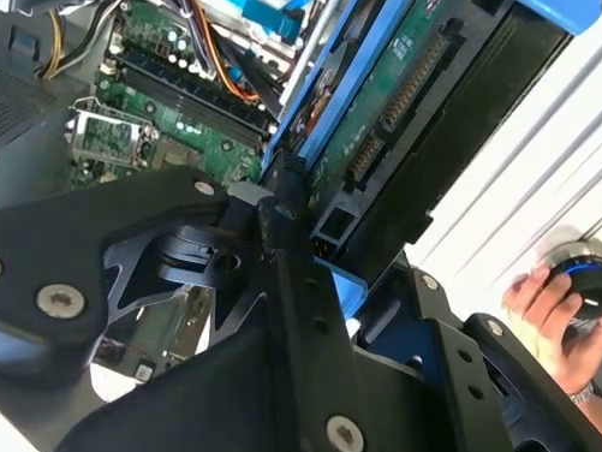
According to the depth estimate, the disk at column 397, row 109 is 11.2 cm from the camera.
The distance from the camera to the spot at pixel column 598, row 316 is 45.4 cm.
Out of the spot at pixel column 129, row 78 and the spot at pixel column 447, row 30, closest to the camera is the spot at pixel column 447, row 30.
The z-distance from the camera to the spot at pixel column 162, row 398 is 6.6 cm.
